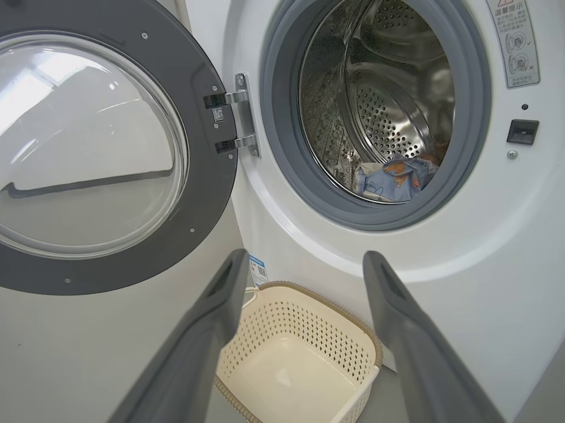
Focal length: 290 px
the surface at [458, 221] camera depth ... 0.318 m.
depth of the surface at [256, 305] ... 0.575 m.
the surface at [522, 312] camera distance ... 0.291 m.
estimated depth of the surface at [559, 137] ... 0.219 m.
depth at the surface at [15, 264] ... 0.392 m.
